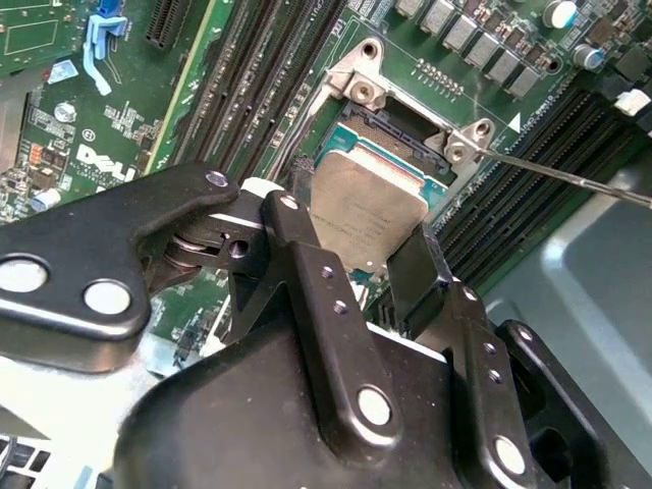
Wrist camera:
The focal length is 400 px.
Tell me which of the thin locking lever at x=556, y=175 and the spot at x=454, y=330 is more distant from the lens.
The thin locking lever at x=556, y=175
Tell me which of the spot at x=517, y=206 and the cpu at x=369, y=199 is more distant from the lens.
The spot at x=517, y=206
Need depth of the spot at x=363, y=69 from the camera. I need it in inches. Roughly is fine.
About 6 in
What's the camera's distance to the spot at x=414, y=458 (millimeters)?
About 65 mm
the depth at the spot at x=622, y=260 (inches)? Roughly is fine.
About 6 in
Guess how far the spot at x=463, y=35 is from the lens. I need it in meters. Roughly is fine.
About 0.14 m
